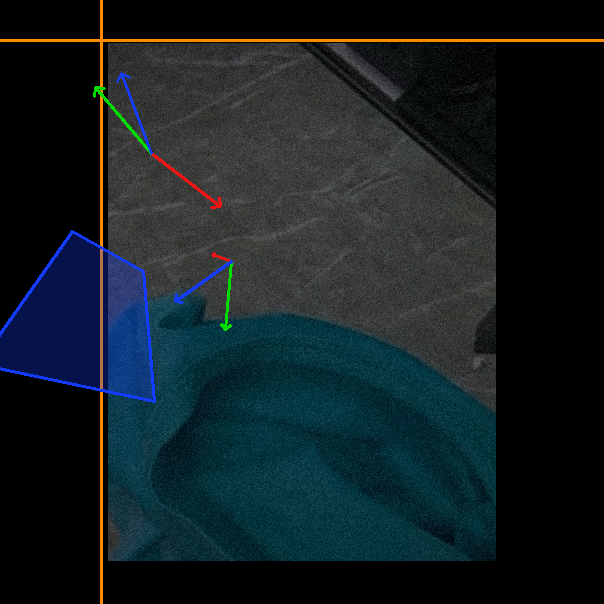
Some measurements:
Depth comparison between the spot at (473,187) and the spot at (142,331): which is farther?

the spot at (473,187)

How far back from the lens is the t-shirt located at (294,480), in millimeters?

about 306 millimetres

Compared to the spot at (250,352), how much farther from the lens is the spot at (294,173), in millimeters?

about 211 millimetres

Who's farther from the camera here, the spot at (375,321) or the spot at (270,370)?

the spot at (375,321)

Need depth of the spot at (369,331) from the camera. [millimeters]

about 453 millimetres

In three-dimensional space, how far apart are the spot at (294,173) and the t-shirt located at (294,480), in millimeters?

about 279 millimetres

